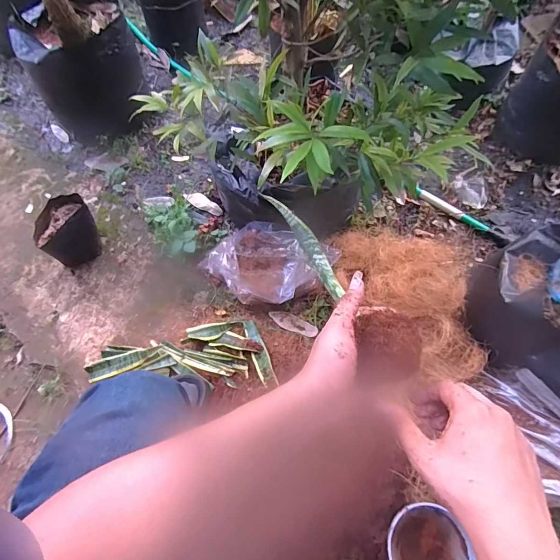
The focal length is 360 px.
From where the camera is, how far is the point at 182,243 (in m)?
0.89

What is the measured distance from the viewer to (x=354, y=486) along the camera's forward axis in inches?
27.94

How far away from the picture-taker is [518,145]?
3.530 feet

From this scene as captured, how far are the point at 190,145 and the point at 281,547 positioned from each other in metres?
1.05

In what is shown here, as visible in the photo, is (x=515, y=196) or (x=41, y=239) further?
(x=515, y=196)

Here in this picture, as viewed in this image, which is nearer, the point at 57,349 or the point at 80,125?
the point at 57,349

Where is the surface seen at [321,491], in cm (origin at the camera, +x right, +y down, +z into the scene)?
(7.8, 40.1, 71.4)

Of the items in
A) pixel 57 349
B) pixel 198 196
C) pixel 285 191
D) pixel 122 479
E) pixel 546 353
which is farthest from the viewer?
pixel 198 196

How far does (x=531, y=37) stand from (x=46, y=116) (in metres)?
1.65

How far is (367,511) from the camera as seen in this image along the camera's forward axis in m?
0.70

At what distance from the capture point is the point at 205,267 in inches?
36.28

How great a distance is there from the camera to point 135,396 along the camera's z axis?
13.46 inches

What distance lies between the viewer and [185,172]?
1.08m

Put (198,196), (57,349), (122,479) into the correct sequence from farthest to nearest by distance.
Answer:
(198,196) > (57,349) > (122,479)

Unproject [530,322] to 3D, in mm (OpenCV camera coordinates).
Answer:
(397, 66, 604)

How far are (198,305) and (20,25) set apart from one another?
92.5cm

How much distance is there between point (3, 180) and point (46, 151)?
6.22 inches

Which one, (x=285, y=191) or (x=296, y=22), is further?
(x=285, y=191)

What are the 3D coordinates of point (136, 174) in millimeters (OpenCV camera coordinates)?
(-439, -324, 1073)

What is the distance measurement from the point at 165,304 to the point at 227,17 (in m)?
1.14

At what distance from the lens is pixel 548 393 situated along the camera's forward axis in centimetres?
62.0

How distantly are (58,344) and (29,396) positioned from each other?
0.407 ft

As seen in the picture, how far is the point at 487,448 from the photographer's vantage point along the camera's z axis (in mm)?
288
